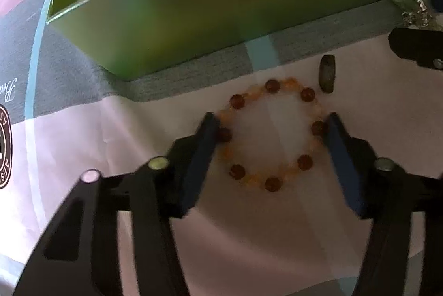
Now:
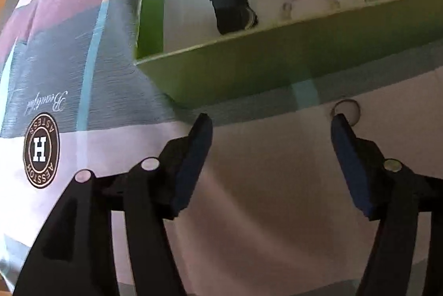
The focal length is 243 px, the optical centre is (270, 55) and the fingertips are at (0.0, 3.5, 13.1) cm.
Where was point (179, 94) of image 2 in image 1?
[110, 61]
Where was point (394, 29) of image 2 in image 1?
out of view
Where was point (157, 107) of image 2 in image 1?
[95, 82]
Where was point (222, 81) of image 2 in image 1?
[161, 40]
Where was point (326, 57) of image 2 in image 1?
[285, 6]
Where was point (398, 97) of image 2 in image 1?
[374, 54]
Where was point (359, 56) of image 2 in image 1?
[324, 5]
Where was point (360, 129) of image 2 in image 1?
[332, 95]
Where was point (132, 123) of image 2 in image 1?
[74, 104]
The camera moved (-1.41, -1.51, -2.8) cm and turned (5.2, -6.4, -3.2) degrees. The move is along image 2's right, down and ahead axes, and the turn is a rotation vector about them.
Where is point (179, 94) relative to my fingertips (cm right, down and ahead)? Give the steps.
In image 1: (110, 61)
Lens distortion: too large to triangulate
Depth by eye ≈ 14.1 cm
Right of the camera ≈ -5.6 cm
Down from the camera ≈ 2.4 cm
Offset = (right, down, depth) - fingertips = (-5.6, 2.4, 14.1) - (0.0, 3.5, 13.1) = (-5.6, -1.1, 1.0) cm
Between the fingers? no
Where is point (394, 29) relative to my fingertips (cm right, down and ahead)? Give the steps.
In image 1: out of view, so can't triangulate
Depth by eye ≈ 14.0 cm
Right of the camera ≈ 7.9 cm
Down from the camera ≈ -1.7 cm
Offset = (right, down, depth) - fingertips = (7.9, -1.7, 14.0) - (0.0, 3.5, 13.1) = (7.9, -5.2, 0.9) cm
Between the fingers? no
